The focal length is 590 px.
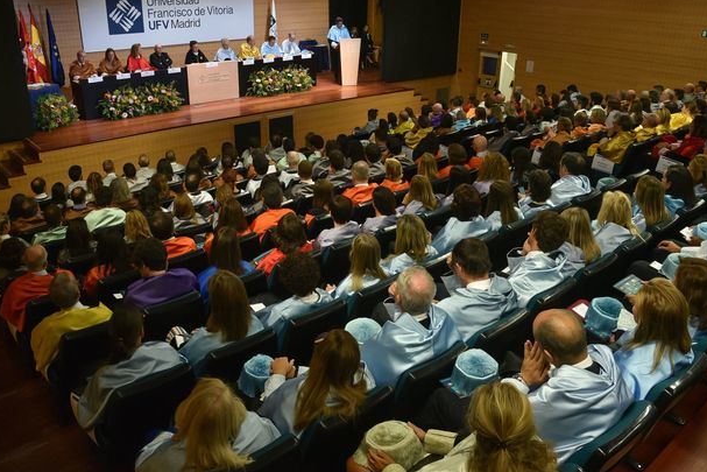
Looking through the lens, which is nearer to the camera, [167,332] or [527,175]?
[167,332]

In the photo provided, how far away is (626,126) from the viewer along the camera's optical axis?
23.6 feet

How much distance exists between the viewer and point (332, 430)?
2.45m

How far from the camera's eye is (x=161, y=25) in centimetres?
1199

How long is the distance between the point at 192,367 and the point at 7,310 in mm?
1828

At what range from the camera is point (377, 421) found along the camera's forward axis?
2657 mm

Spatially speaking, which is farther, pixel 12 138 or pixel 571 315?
pixel 12 138

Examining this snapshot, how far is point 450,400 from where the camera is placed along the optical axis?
2778mm

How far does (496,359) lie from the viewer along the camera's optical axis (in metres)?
3.43

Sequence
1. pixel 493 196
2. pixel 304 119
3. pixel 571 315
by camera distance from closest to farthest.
pixel 571 315
pixel 493 196
pixel 304 119

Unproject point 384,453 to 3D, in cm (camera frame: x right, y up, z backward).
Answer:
(12, -84, -228)

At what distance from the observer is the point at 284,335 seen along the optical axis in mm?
3399

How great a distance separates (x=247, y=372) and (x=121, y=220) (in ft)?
10.6

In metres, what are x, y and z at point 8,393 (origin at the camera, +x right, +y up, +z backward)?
(-2.34, -1.07, -3.95)

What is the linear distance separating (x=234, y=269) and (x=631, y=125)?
5.42 meters

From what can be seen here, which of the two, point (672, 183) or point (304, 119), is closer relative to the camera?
point (672, 183)

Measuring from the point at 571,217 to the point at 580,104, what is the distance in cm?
653

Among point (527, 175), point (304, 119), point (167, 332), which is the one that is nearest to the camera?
point (167, 332)

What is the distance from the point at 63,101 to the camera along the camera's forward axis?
9.40 metres

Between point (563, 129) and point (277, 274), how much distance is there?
532cm

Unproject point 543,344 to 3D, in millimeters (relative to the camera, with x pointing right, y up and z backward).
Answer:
(827, -473, -2611)

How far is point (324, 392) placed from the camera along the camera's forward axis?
8.17ft

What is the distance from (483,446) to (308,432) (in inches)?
32.0
